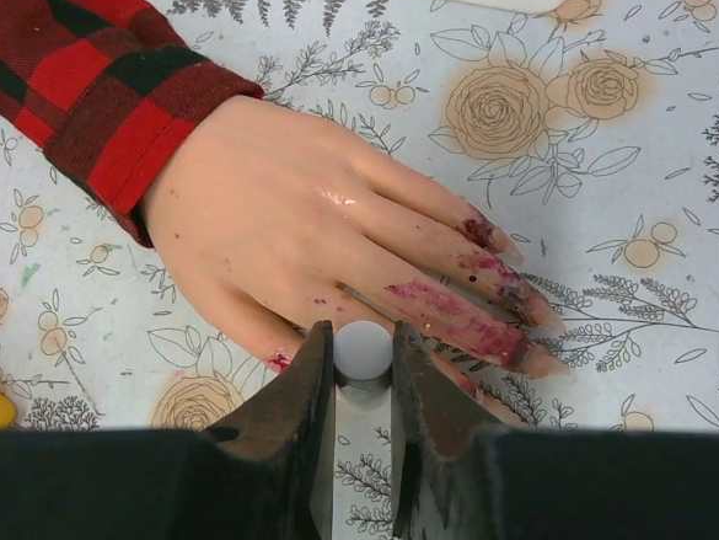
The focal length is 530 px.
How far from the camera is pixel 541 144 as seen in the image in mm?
206

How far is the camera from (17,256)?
24.4cm

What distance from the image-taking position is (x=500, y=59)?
0.216 metres

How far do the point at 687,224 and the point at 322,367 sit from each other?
15.3 centimetres

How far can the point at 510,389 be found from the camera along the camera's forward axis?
0.621ft

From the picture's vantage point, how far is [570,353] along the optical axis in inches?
7.39

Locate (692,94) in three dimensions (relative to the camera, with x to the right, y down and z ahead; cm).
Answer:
(12.6, -6.7, 19.8)

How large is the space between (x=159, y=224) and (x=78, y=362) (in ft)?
0.267

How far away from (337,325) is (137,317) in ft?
0.328

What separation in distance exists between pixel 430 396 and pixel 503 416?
0.330 feet

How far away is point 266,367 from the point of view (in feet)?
0.644

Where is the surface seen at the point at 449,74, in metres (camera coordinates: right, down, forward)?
(0.037, -0.081, 0.220)

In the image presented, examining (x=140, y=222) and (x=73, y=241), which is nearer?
(x=140, y=222)

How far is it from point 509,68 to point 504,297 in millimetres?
98

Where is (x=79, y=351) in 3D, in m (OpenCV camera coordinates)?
(-0.120, 0.035, 0.228)

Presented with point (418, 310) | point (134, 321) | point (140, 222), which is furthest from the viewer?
point (134, 321)

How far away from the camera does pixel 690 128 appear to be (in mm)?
195

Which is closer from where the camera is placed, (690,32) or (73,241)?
(690,32)

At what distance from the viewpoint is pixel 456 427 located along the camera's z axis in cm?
7.9

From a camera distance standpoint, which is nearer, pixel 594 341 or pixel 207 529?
pixel 207 529

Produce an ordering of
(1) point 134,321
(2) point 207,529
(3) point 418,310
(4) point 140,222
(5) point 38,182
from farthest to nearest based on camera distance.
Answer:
(5) point 38,182, (1) point 134,321, (4) point 140,222, (3) point 418,310, (2) point 207,529

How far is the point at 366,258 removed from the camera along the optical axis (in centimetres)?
17.4

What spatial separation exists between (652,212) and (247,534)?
0.190 m
